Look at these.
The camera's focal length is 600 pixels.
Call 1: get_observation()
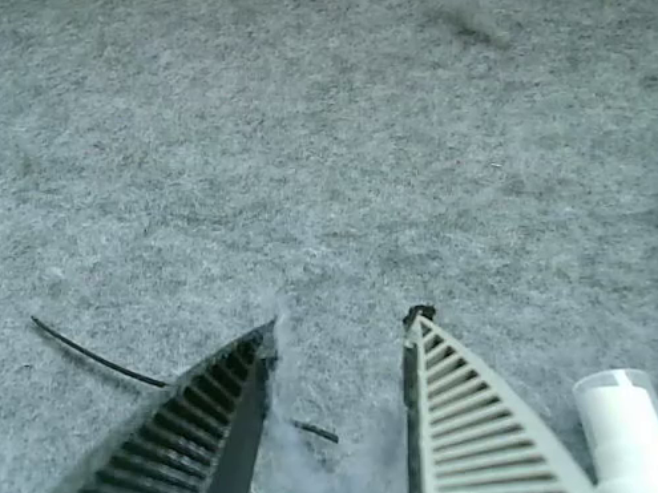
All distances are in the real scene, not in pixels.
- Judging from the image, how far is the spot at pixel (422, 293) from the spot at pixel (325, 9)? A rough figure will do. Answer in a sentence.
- In the real scene, the spot at pixel (422, 293) and the spot at pixel (325, 9) are separated by 14 centimeters, point to point.
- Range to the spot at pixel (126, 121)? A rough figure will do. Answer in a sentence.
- The distance from the camera to the spot at pixel (126, 121) comes out to 24 centimeters.
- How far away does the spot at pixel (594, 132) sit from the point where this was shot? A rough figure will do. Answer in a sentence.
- The range from the camera to the spot at pixel (594, 132) is 20 centimeters.
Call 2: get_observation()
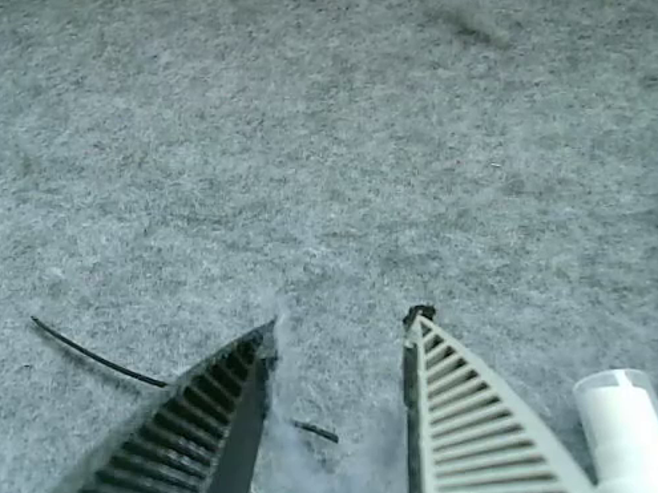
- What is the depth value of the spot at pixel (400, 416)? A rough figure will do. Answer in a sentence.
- The spot at pixel (400, 416) lies at roughly 16 centimeters from the camera.
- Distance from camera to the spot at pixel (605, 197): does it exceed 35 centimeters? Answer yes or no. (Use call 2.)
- no
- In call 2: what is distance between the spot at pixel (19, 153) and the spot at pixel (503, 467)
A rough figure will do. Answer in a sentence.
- The 3D distance between the spot at pixel (19, 153) and the spot at pixel (503, 467) comes to 22 centimeters.
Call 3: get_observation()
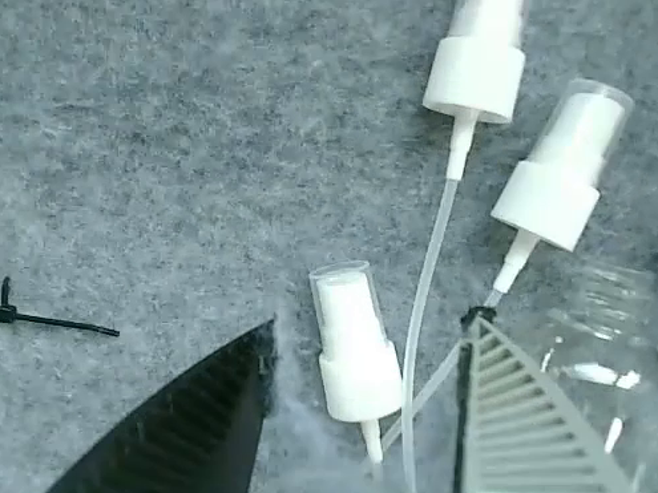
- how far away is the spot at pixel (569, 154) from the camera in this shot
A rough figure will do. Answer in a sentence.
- The camera is separated from the spot at pixel (569, 154) by 15 centimeters.
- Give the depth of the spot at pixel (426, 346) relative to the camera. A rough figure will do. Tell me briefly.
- The spot at pixel (426, 346) sits 18 centimeters from the camera.
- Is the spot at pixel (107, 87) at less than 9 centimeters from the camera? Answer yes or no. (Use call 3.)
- no
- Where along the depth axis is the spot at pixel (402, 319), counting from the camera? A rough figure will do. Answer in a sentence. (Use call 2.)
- The camera is separated from the spot at pixel (402, 319) by 18 centimeters.
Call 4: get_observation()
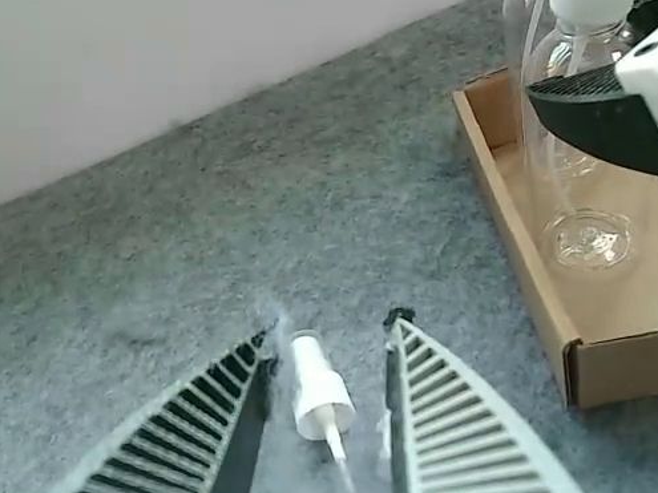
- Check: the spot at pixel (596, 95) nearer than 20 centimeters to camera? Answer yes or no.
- yes
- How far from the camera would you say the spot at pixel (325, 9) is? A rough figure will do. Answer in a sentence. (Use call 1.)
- Measured from the camera, the spot at pixel (325, 9) is 26 centimeters away.
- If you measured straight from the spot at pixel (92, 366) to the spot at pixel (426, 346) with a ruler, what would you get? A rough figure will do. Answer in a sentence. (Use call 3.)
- The estimated distance from the spot at pixel (426, 346) to the spot at pixel (92, 366) is 10 centimeters.
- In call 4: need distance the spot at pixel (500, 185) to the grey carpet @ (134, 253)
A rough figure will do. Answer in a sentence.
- The segment joining the spot at pixel (500, 185) and the grey carpet @ (134, 253) has a length of 21 centimeters.
